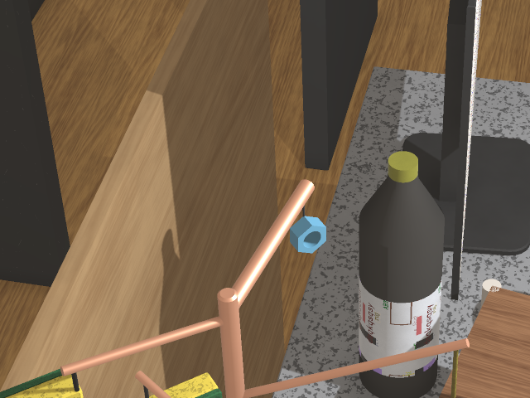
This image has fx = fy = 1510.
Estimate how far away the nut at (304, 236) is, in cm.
121.6
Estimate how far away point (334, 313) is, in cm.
178.2
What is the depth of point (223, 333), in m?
1.114
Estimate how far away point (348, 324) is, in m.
1.768
